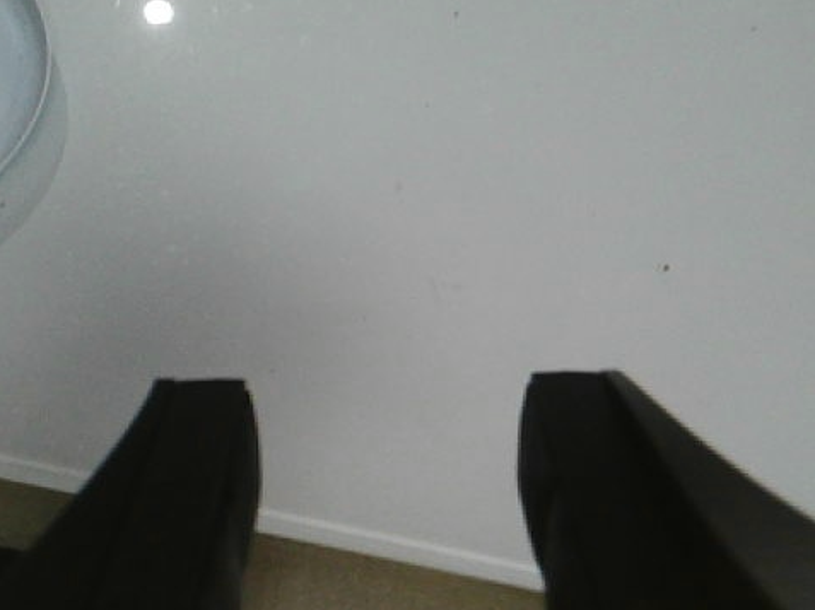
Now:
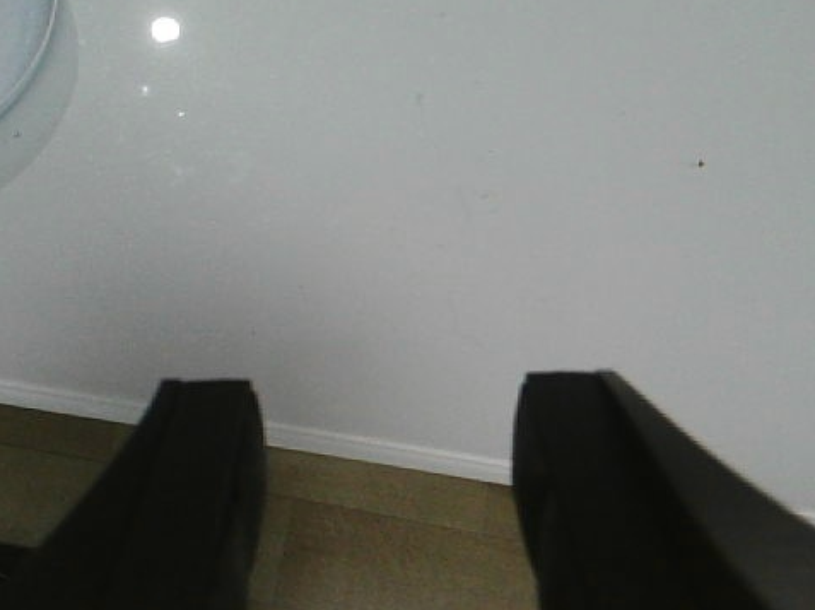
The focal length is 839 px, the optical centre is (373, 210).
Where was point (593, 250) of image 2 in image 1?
[553, 340]
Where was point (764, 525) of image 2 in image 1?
on the gripper
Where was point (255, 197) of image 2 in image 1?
[232, 276]
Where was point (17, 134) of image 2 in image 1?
[3, 204]
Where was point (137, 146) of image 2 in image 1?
[120, 220]
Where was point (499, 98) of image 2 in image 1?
[472, 184]
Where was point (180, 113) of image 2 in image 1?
[163, 189]
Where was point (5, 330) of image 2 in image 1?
out of view
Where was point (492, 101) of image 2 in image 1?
[465, 187]
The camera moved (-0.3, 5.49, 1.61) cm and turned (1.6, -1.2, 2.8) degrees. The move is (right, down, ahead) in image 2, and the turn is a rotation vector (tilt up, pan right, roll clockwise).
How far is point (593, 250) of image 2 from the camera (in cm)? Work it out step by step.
In image 1: (553, 340)
Lens distortion: small
With the camera's turn undone = (553, 340) rotated by (-1.6, 1.2, -2.8) degrees = (579, 355)
Shift in y = 355 - 250 = 105 px
Pixels from centre = 355 - 210 = 145 px
Depth = (focal length × move down - pixels from centre × move ahead) / shift = (839 × 5.49 - 145 × 1.61) / 105 = (4606.11 - 233.45) / 105 = 4372.66 / 105 = 41.6 cm
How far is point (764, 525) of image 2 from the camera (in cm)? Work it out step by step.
In image 1: it moves with the camera, so can't triangulate
Estimated depth ≈ 7.8 cm
